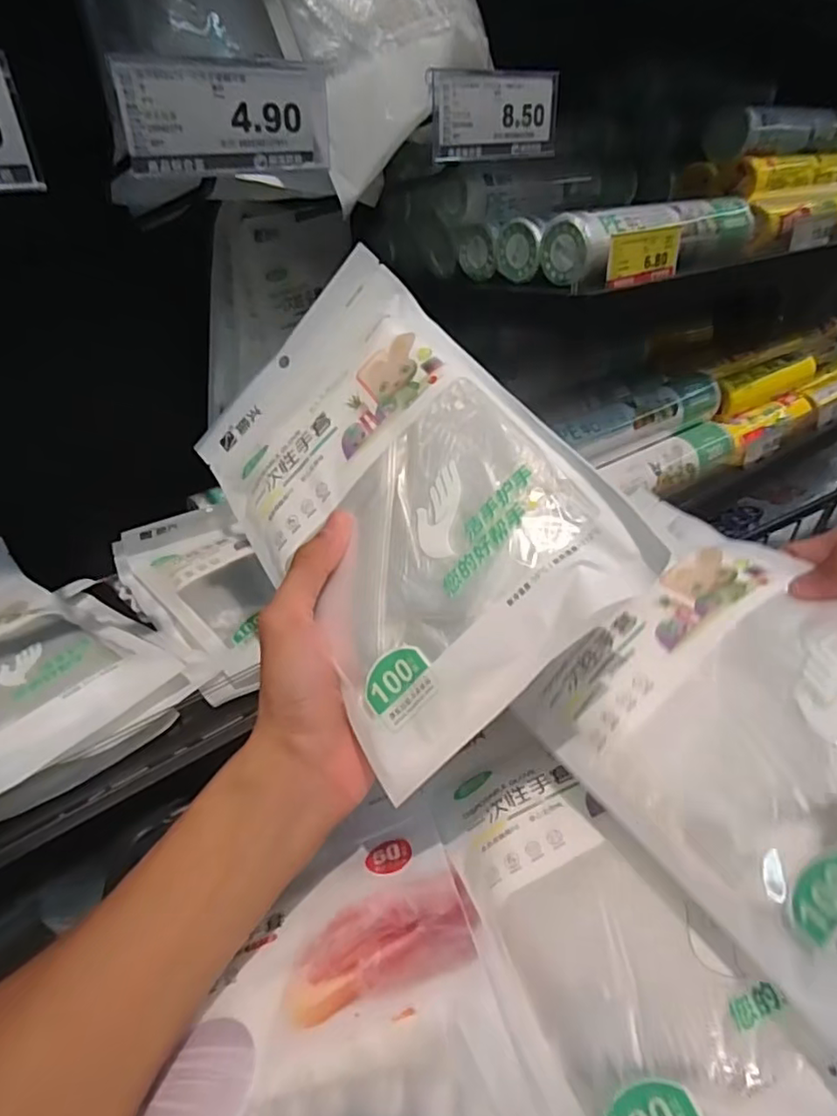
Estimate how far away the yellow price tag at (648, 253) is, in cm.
50.5
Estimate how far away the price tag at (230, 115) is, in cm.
28.4
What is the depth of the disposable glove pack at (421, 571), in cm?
31.4
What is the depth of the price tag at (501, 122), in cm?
36.9
